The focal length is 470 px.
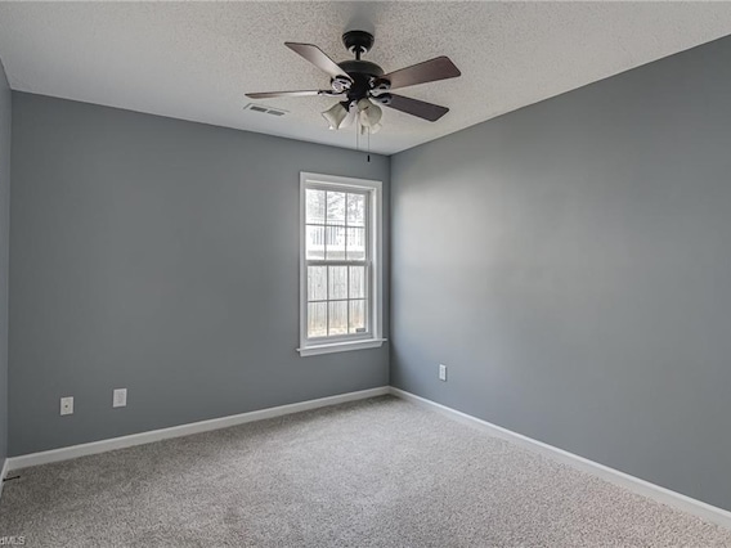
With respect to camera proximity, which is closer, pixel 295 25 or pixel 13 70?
pixel 295 25

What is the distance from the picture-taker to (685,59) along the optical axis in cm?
250

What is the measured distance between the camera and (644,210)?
2.70 m

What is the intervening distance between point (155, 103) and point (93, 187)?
75 cm

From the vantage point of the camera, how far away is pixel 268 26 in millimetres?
2312

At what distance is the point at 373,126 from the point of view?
255 cm

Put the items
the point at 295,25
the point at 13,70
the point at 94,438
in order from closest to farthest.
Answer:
the point at 295,25, the point at 13,70, the point at 94,438

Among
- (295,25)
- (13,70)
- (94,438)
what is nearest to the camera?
(295,25)

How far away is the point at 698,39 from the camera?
237cm

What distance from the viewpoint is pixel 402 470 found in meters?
3.05

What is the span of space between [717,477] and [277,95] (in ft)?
9.97

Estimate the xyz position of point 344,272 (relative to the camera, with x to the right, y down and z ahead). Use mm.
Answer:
(-208, -19, 4679)

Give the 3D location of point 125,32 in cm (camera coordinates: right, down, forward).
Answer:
(-121, -122, 239)

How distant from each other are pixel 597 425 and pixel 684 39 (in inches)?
89.7

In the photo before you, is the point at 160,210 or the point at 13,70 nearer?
the point at 13,70

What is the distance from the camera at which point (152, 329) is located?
3639mm

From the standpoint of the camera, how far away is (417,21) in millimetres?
2229

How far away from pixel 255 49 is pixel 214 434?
9.29 feet

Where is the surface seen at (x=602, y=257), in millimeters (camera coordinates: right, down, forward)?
(1523, -103, 2926)

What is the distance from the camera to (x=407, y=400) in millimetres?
4554

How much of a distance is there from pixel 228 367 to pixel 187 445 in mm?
691

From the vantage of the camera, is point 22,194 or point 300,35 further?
point 22,194

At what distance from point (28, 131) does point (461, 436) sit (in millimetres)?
3762
